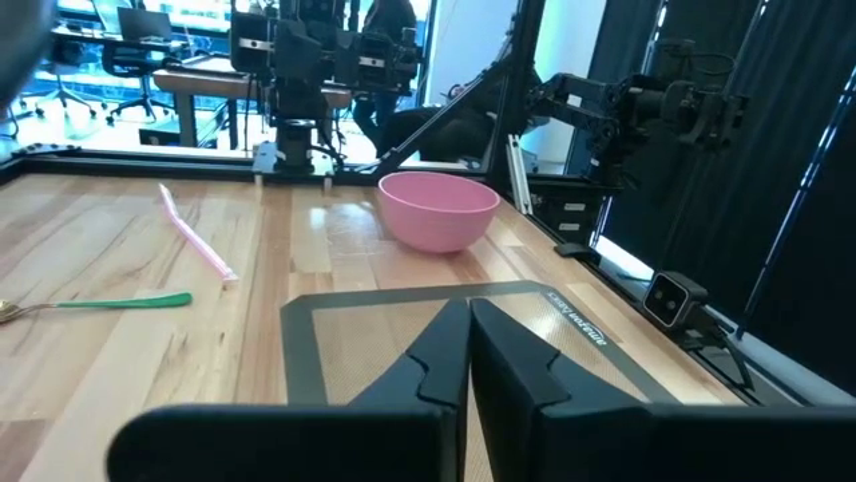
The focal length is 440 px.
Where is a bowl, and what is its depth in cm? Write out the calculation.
Location: (432, 222)
Edges: (381, 208), (491, 218)
Size in pixels = sqrt((491 - 381)**2 + (218 - 208)**2) = 110 px
Actual size ~ 13.4 cm
Depth = focal length * actual size / size in pixels = 440 * 13.4 / 110 = 53.6 cm
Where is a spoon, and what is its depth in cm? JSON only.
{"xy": [185, 299], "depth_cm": 39.7}
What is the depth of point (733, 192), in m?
2.04
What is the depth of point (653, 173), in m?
0.89
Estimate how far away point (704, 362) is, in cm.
41.1
